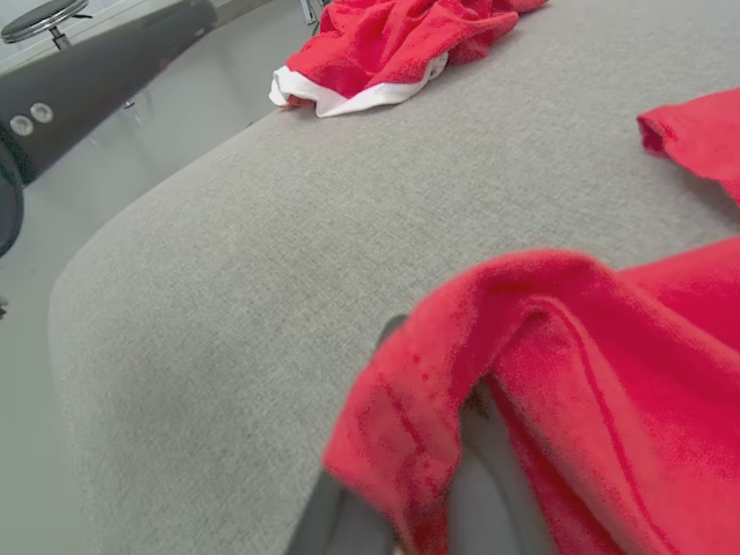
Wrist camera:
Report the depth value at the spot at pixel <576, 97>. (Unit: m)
0.295 metres
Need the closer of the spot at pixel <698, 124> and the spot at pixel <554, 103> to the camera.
the spot at pixel <698, 124>
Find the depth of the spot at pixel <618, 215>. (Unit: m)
0.212 metres
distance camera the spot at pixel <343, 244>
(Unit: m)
0.259 metres
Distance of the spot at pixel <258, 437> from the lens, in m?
0.199 metres
